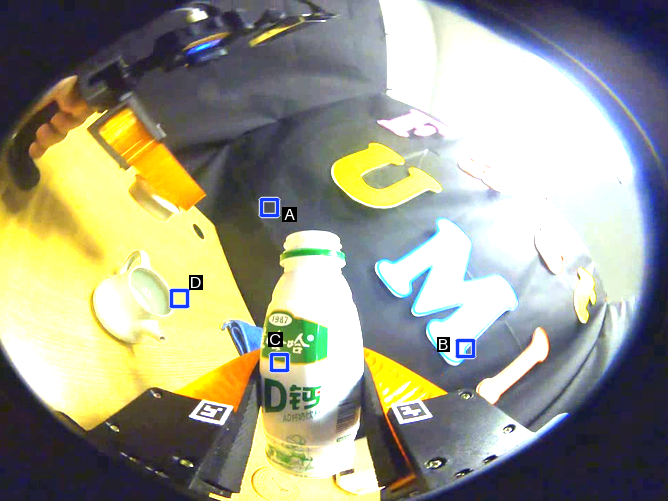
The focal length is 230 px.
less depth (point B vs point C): point C
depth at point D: 0.337 m
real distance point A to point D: 0.413 m
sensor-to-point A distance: 0.645 m
